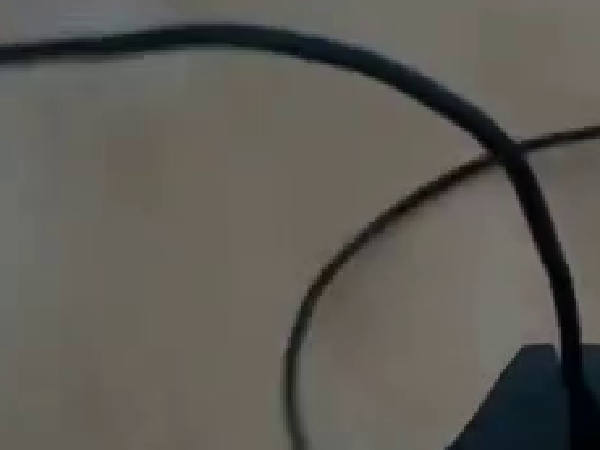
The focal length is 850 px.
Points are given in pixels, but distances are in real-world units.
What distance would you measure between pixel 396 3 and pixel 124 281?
86 mm

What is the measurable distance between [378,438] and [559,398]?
0.211ft

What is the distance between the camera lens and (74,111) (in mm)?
226

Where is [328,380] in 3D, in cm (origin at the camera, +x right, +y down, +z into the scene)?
(0.6, 2.8, 15.3)

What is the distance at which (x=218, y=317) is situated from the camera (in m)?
0.172

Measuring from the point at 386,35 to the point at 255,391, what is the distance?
86 mm

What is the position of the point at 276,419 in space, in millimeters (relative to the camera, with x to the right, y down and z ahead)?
(-4, 34, 154)

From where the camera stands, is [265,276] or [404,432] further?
[265,276]

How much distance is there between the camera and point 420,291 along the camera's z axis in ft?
0.508

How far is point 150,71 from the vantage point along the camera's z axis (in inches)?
8.74

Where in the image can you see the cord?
(431, 87)

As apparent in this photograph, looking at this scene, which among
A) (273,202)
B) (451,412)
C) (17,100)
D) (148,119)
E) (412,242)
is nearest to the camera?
(451,412)

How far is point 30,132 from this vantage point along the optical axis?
0.751ft

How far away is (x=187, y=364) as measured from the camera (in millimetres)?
169

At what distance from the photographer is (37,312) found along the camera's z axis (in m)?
0.194

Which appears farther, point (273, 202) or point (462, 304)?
point (273, 202)

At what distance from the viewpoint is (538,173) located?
0.157 meters
